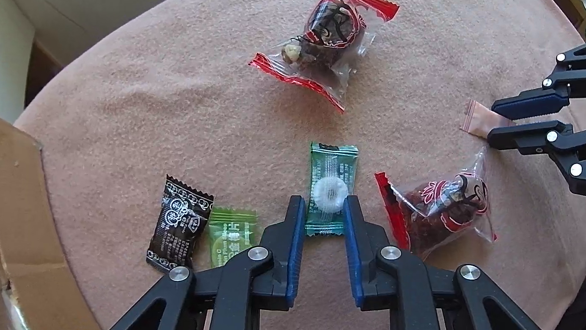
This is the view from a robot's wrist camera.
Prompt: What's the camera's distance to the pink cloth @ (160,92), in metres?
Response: 0.128

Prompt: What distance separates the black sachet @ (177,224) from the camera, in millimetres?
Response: 104

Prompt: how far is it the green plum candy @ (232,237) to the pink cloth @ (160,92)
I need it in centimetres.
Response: 9.1

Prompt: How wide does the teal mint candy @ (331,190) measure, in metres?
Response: 0.022

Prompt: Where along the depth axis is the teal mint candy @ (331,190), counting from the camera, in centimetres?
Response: 12.5

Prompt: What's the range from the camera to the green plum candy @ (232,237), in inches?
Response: 4.3

